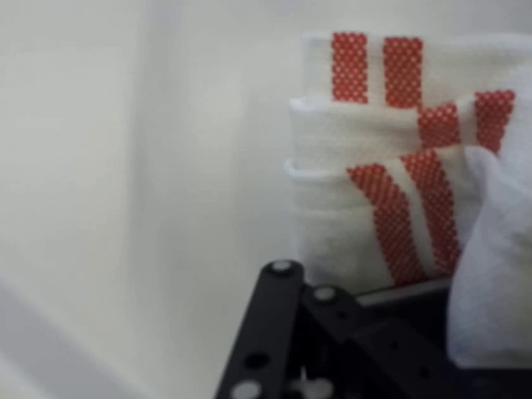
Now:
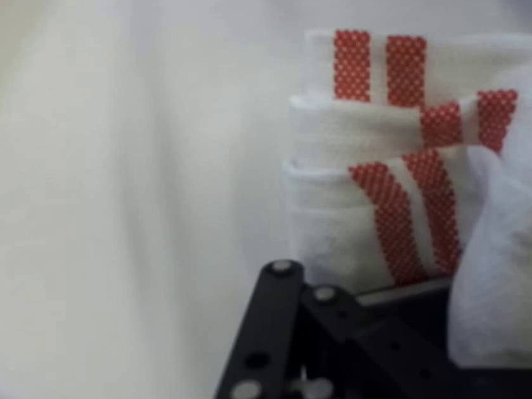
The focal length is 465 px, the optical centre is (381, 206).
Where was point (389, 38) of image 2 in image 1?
moved
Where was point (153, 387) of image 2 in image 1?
[88, 257]
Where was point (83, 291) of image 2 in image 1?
[37, 149]
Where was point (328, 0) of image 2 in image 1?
out of view
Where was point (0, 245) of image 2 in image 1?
out of view
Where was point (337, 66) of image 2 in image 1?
moved
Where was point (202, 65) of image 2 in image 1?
out of view
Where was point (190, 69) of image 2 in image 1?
out of view
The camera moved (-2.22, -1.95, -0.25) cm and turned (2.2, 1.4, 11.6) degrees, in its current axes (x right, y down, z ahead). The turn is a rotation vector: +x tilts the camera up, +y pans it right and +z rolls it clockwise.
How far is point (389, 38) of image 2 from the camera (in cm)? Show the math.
Same point in image 1: it moved, so can't triangulate
Estimated depth ≈ 12.2 cm
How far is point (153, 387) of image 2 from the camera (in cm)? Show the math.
Same point in image 1: (88, 257)
Lens distortion: small
Without the rotation = (88, 257) rotated by (-2.2, -1.4, -11.6) degrees = (88, 337)
Shift in x = 88 − 153 = -65 px
Pixels from centre = 88 − 381 = -293 px
Depth = (focal length × move right − pixels from centre × move ahead) / shift = (465 × (-2.22) − (-293) × (-0.25)) / (-65) = (-1032.3 − 73.25) / (-65) = -1105.55 / (-65) = 17.0 cm
